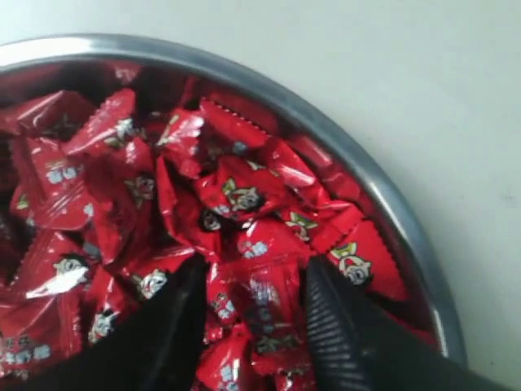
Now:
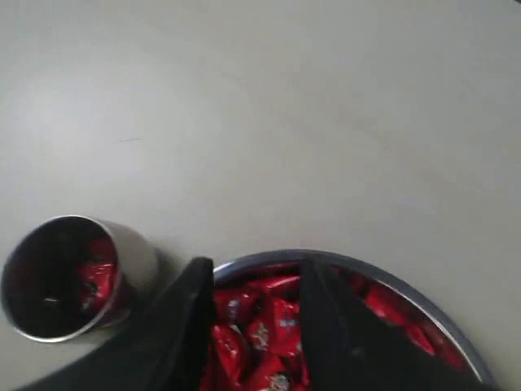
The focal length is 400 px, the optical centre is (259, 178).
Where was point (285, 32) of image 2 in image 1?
out of view
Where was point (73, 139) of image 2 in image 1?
out of view
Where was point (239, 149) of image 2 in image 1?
out of view
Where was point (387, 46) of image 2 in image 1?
out of view
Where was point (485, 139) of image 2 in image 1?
out of view
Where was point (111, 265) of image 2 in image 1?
out of view
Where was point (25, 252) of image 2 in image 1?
out of view
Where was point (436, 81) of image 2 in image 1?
out of view
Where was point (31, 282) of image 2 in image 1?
out of view
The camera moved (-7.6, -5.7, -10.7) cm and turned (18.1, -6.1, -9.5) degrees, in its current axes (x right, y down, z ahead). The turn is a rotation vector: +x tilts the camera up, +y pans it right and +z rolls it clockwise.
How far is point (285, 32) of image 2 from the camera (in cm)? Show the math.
Match in image 1: out of view, so can't triangulate
Depth by eye ≈ 33.9 cm
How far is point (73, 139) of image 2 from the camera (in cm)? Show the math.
Match in image 1: out of view, so can't triangulate
Depth by eye ≈ 32.6 cm
